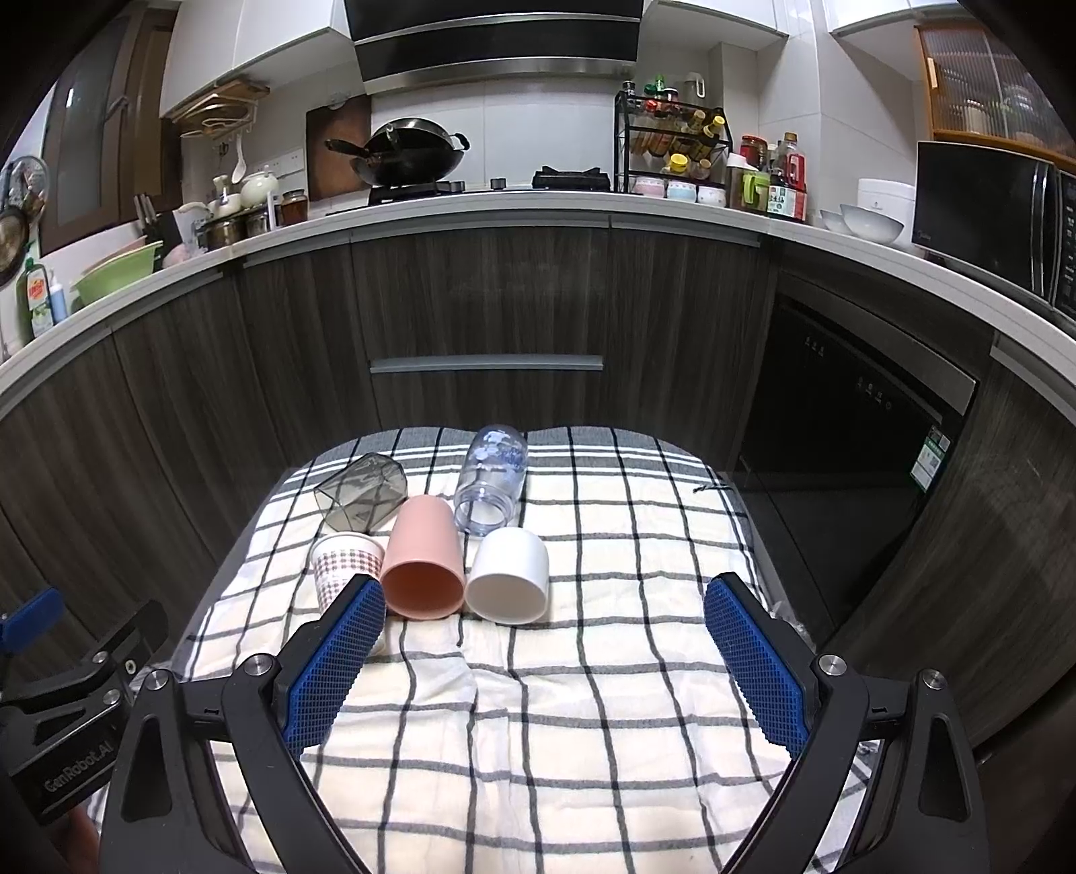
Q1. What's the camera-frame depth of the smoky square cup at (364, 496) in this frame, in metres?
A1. 0.436 m.

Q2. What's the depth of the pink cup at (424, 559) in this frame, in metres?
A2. 0.312 m.

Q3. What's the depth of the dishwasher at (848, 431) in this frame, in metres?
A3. 0.596 m.

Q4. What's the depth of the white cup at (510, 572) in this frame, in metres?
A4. 0.311 m.

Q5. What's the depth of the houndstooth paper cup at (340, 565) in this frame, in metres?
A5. 0.310 m.

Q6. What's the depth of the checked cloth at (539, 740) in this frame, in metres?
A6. 0.255 m.

